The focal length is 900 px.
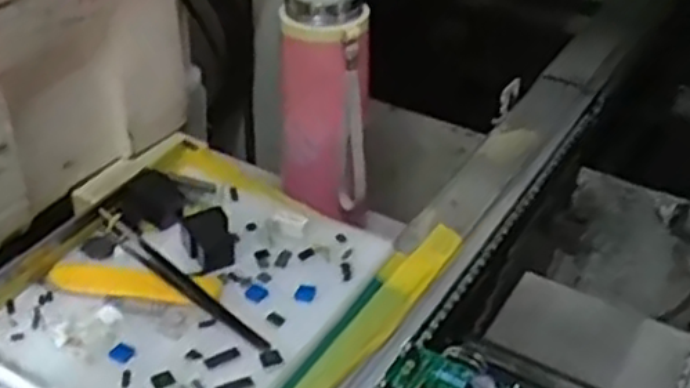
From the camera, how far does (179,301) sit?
0.488 m

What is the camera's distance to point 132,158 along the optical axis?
689 mm

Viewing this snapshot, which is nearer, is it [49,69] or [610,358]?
[49,69]

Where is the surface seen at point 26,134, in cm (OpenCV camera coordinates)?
(-21.3, -4.0, 58.9)

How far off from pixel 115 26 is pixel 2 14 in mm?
101

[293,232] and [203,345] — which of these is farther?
[293,232]

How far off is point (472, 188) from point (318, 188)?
0.134 meters

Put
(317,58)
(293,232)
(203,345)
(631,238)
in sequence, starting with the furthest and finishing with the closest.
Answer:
(631,238), (317,58), (293,232), (203,345)

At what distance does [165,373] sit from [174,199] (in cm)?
13.5

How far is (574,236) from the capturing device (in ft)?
2.373

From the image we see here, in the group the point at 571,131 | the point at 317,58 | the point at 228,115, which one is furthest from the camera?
the point at 228,115

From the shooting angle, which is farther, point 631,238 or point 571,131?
point 631,238

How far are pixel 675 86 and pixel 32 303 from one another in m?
0.810

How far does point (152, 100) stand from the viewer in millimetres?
689

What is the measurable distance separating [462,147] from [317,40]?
0.225 metres

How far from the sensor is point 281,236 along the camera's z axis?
1.768 ft

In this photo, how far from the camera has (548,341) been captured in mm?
664

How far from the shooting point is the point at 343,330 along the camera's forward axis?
19.17 inches

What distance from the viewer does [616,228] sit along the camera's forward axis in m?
0.772

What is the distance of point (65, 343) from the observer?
46.0cm

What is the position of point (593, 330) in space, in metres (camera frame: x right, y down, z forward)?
(0.181, 0.100, 0.667)

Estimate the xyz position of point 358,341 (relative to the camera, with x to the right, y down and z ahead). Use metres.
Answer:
(0.007, 0.079, 0.484)

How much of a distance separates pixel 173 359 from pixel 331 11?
0.280m
